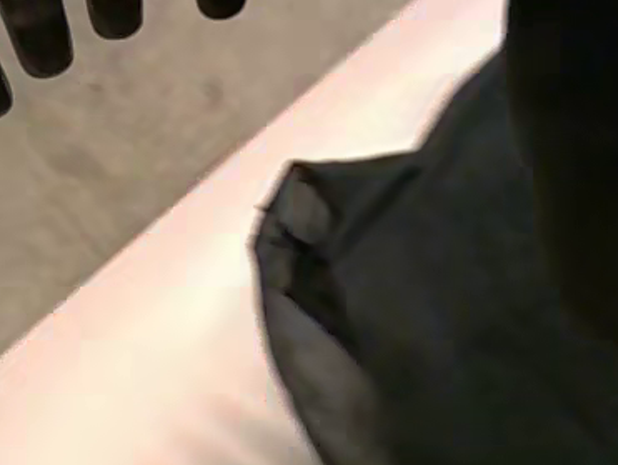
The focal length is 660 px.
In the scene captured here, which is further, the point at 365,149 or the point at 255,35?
the point at 255,35

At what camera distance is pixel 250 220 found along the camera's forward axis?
1.884 feet

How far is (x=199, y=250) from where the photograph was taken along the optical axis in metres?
0.572

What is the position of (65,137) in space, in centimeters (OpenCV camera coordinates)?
(-25.7, -10.0, 67.2)

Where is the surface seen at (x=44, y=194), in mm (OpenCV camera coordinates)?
(-278, -41, 664)

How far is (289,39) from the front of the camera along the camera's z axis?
2.693ft

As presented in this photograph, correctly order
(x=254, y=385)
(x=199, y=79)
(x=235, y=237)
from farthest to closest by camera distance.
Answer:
(x=199, y=79) → (x=235, y=237) → (x=254, y=385)

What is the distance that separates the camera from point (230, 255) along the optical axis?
0.529m

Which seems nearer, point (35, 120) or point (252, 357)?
point (252, 357)

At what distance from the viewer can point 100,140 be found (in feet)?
2.279

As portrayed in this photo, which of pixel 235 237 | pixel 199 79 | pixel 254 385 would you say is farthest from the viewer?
pixel 199 79

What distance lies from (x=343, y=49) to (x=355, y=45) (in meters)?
0.019

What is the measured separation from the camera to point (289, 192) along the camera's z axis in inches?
16.65

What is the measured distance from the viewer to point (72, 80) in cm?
67.2

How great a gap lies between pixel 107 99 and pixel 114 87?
0.048 ft

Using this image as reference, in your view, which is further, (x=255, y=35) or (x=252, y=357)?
(x=255, y=35)

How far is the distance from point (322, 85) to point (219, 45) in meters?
0.136

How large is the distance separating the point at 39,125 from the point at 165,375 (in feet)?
1.184

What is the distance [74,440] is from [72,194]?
334 millimetres

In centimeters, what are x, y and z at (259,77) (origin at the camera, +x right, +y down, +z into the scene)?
(-6.2, -18.8, 80.2)

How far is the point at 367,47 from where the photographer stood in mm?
857

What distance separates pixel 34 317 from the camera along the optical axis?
2.191ft

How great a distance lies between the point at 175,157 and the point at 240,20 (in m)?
0.181
